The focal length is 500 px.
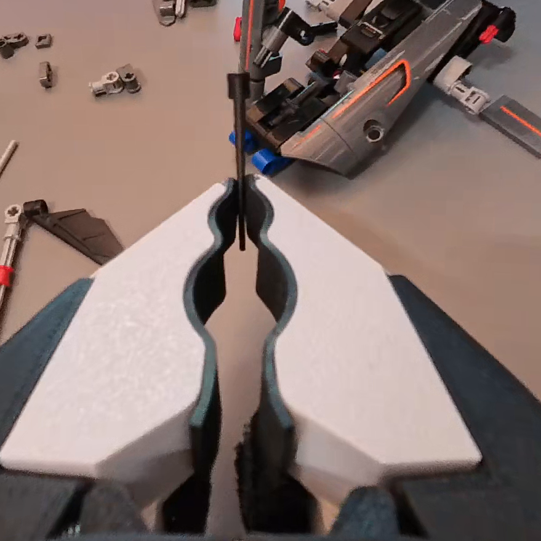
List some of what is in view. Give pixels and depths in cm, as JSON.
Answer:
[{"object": "thin black axle", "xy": [239, 154], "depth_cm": 14.8}]

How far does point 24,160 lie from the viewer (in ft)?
0.74

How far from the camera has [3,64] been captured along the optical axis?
0.845 ft

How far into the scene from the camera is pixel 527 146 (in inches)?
8.34

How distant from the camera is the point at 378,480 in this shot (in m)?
0.07

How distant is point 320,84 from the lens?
203 millimetres

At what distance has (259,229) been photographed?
0.12 metres

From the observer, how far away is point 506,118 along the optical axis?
0.22 metres
